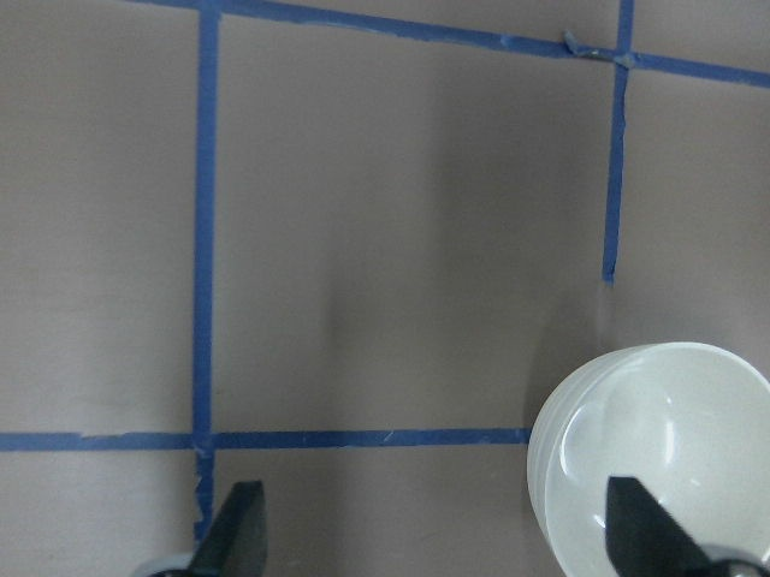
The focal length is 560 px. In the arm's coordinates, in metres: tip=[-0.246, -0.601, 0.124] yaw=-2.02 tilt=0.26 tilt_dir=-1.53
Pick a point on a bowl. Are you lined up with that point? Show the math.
Bowl: pixel (671, 415)
Where the gripper would land: (346, 394)
Gap right in the picture ≈ 0.209 m
Gap up in the picture ≈ -0.024 m
Picture right, in the arm's axes = (cos(yaw), sin(yaw)) = (cos(-2.02), sin(-2.02)) = (-0.434, -0.901)
Picture up, in the arm's axes = (-sin(yaw), cos(yaw)) = (0.901, -0.434)
Move = gap right × picture right + gap up × picture up = 0.209 × (-0.434, -0.901) + (-0.024) × (0.901, -0.434) = (-0.112, -0.178) m
Target = tip + move = (-0.246, -0.601) + (-0.112, -0.178) = (-0.358, -0.779) m
Length of the move = √((-0.112)² + (-0.178)²) = 0.210 m
Lined up (within 0.02 m)? 0.210 ≥ 0.02, so no
